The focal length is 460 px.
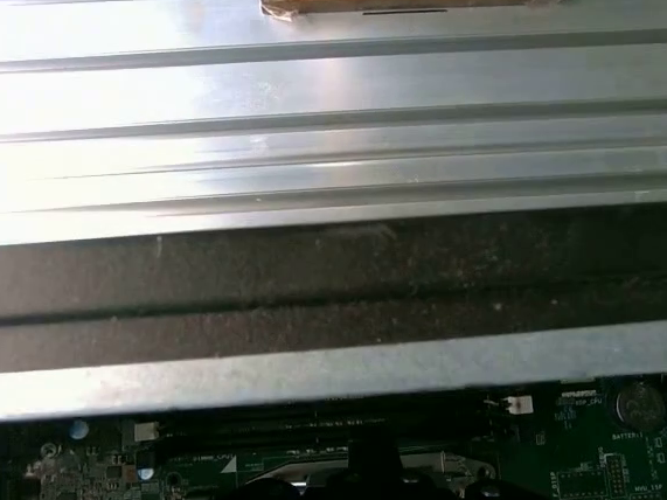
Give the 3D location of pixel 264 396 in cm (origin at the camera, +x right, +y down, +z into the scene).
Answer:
(-0.7, 1.5, 4.8)

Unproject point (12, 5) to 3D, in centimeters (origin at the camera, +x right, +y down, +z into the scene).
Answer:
(-16.9, -12.9, 24.9)

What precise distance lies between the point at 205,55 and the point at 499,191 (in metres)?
0.166

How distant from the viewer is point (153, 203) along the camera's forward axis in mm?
231

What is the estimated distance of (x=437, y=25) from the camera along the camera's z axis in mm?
242

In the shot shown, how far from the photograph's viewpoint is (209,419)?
187 mm

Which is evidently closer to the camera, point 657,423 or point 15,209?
point 657,423

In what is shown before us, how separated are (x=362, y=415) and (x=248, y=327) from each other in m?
0.152

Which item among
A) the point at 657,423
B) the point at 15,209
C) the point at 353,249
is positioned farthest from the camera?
the point at 15,209

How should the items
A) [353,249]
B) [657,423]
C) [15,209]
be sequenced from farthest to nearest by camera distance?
[15,209] → [657,423] → [353,249]

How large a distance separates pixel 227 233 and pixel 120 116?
0.222m

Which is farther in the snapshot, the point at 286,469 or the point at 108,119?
the point at 108,119

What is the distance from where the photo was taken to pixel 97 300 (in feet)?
0.157

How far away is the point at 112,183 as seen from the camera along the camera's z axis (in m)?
0.233

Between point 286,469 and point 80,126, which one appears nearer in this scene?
point 286,469

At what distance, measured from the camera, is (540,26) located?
24.1 centimetres

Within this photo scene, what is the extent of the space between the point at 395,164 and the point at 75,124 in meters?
0.163

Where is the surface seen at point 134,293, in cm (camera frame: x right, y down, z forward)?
(-2.1, 0.5, 4.8)

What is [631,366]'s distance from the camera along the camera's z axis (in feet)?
0.158

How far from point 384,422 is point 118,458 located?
4.31 inches

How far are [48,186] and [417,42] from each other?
20.1 cm

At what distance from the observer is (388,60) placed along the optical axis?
0.240 meters

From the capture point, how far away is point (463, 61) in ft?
0.785
